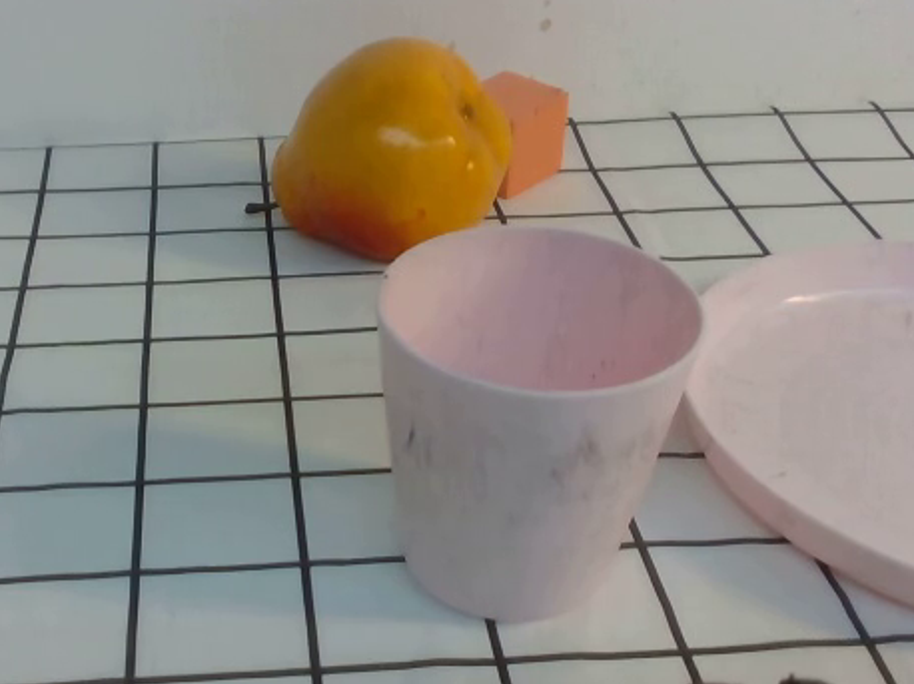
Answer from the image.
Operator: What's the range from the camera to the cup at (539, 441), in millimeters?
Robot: 273
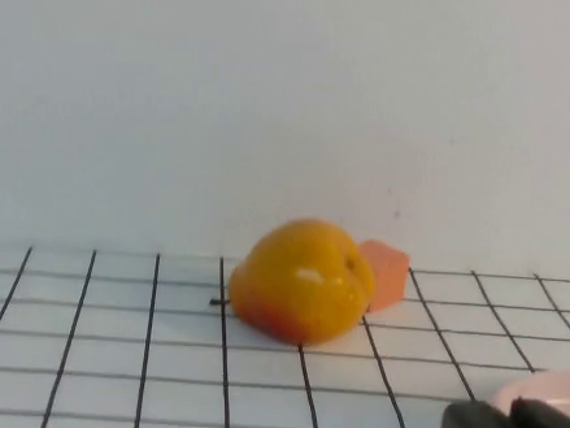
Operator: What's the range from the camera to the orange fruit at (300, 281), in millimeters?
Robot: 471
